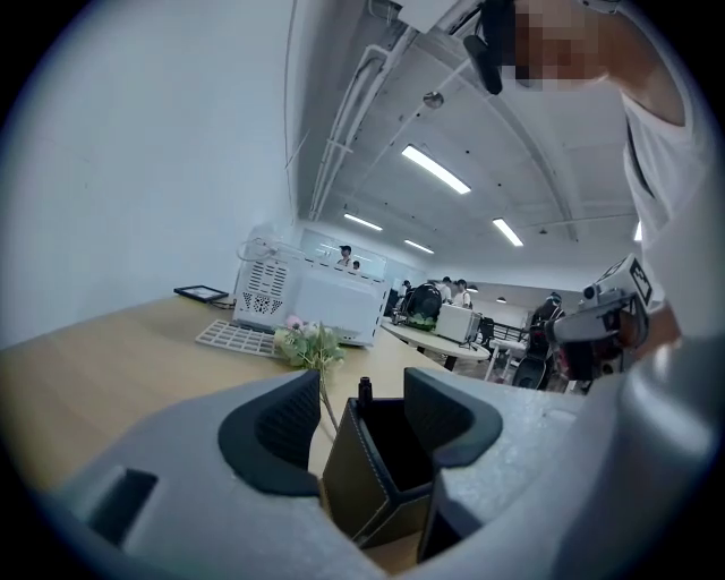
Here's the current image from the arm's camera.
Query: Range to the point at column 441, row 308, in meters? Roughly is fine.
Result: 1.4
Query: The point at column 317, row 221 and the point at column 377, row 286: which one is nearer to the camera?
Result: point at column 377, row 286
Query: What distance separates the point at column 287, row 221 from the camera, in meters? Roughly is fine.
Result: 3.3
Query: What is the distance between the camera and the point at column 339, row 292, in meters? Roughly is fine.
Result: 0.5
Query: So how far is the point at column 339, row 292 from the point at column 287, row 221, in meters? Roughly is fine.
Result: 3.5
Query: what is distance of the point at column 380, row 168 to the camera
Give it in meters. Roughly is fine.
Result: 3.5
